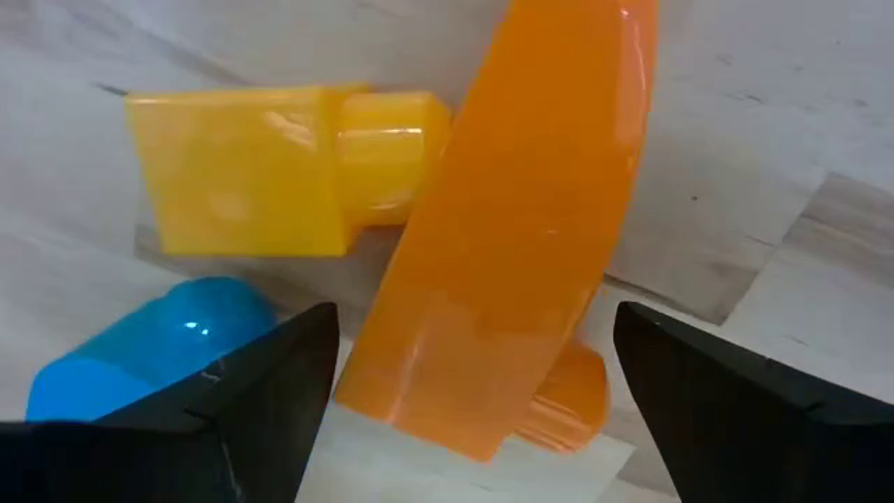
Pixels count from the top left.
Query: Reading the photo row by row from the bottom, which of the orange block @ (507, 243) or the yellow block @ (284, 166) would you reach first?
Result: the orange block
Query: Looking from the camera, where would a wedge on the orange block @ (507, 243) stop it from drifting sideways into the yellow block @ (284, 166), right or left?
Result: left
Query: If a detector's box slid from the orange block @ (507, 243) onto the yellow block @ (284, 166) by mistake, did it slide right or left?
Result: left
